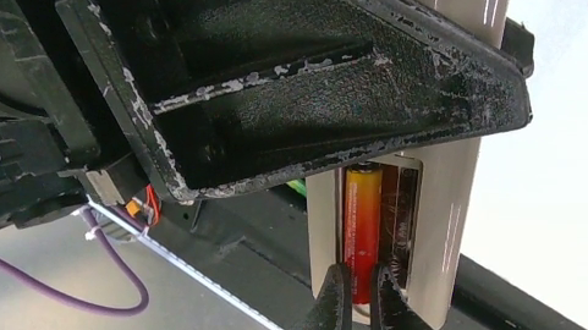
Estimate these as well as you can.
(1) Quick check: fingertips to the red battery located at x=363, y=177, along the approach axis, how far?
Solution: 12 mm
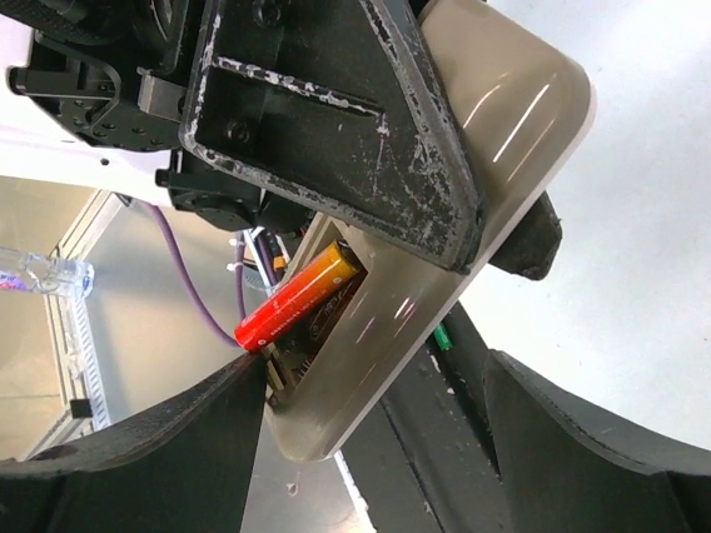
(2) Quick check: fingertips to the green battery located at x=450, y=344, along the approach axis, how far?
(A) 273 mm
(B) 97 mm
(C) 137 mm
(D) 193 mm
Solution: C
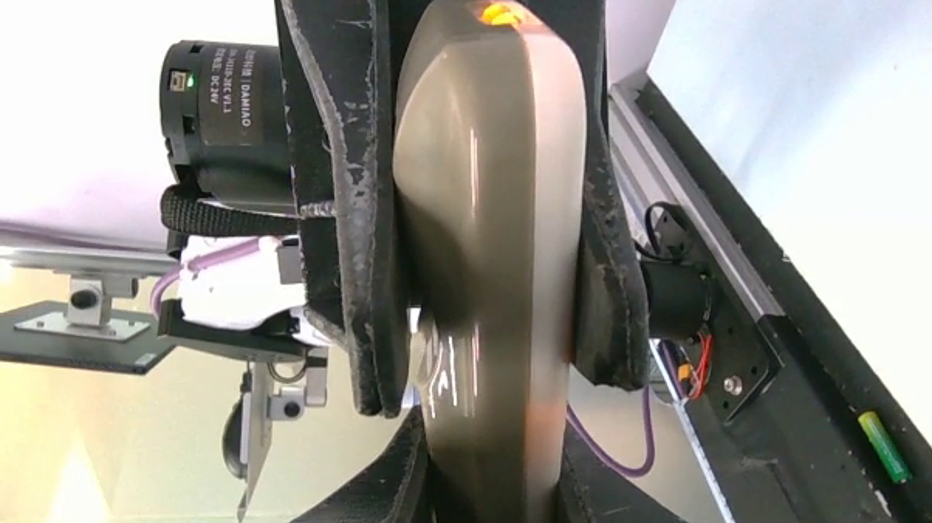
(3) Quick check: fingertips to the green battery, along the approach axis, how far?
(A) 124 mm
(B) 85 mm
Solution: B
